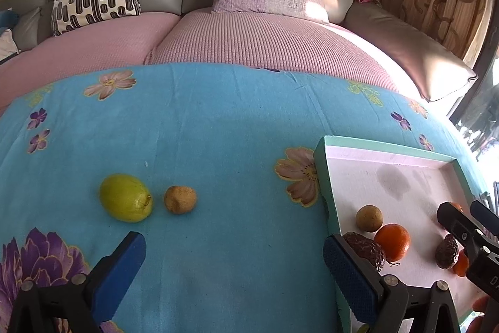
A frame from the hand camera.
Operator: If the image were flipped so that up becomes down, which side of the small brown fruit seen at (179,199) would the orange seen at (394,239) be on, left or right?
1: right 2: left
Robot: 1
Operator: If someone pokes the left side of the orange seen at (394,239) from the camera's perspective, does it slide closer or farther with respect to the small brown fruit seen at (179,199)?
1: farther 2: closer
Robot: 1
